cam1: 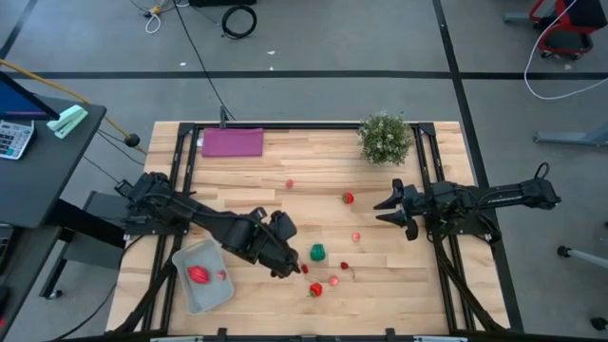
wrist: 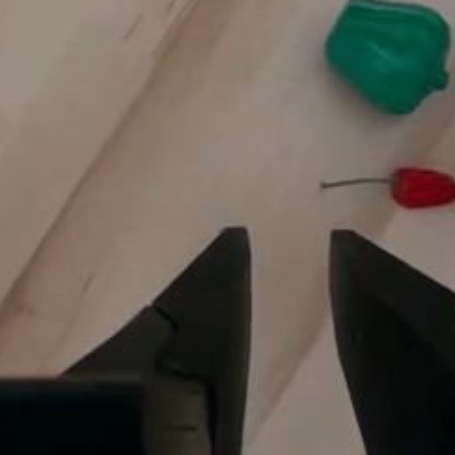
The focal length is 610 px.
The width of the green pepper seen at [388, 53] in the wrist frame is five centimetres.
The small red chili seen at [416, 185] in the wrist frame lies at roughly twenty-eight centimetres from the camera.
